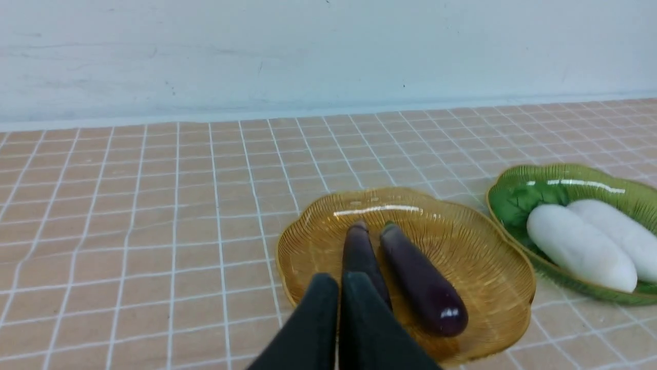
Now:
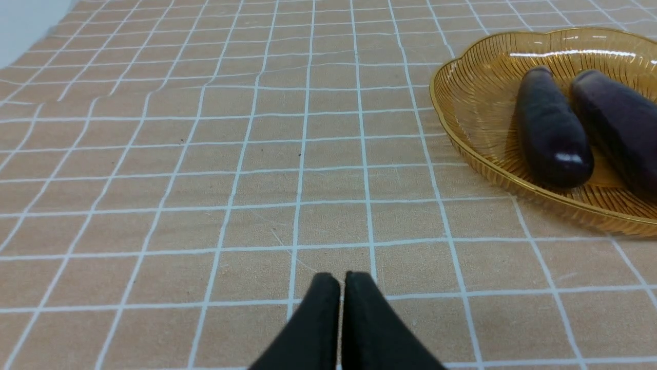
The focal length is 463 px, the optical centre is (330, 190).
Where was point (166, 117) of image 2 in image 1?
[38, 286]
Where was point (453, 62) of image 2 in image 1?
[294, 224]
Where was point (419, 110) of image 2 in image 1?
[270, 260]
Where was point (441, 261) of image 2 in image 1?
out of view
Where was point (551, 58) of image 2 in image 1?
[366, 212]
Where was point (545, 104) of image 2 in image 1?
[359, 261]
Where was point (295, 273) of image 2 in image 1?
out of view
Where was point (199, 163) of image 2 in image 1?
[74, 335]
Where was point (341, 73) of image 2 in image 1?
[204, 226]
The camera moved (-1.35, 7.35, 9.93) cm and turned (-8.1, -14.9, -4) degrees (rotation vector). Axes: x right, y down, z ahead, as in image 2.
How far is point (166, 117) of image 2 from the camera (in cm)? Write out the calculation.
Same point in image 1: (38, 286)
Lens distortion: small
Without the rotation = (38, 286) rotated by (8.1, 14.9, 4) degrees = (186, 198)
Disparity in y = 198 - 117 = 81 px
Pixels from centre = 198 - 190 = 8 px
Depth = (focal length * move down - pixels from centre * move ahead) / disparity = (463 * 7.35 - 8 * 9.93) / 81 = (3403.05 - 79.44) / 81 = 3323.61 / 81 = 41.0 cm
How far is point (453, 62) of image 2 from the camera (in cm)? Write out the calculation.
Same point in image 1: (294, 224)
Lens distortion: small
Without the rotation = (294, 224) rotated by (8.1, 14.9, 4) degrees = (416, 160)
Disparity in y = 160 - 62 = 98 px
Pixels from centre = 160 - 190 = -30 px
Depth = (focal length * move down - pixels from centre * move ahead) / disparity = (463 * 7.35 - (-30) * 9.93) / 98 = (3403.05 - (-297.9)) / 98 = 3700.95 / 98 = 37.8 cm
